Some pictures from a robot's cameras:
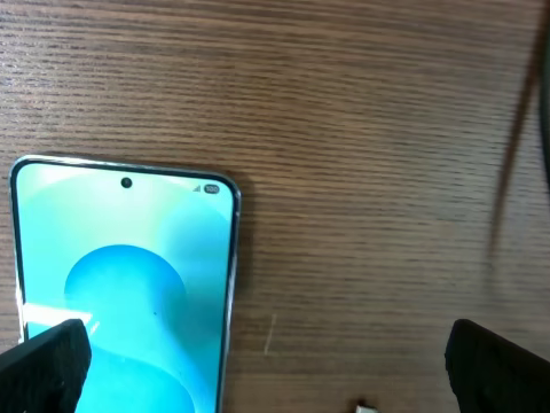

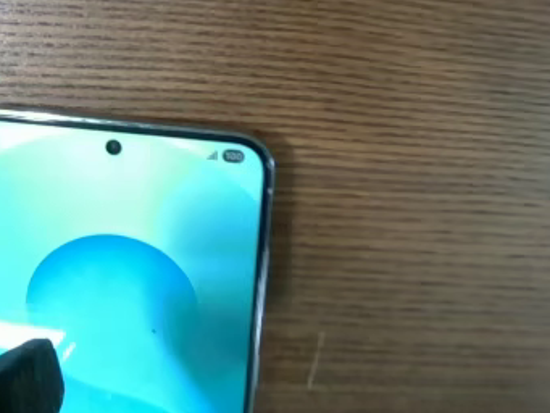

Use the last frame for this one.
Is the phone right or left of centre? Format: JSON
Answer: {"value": "left"}
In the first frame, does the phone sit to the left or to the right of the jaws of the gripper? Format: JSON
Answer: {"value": "left"}
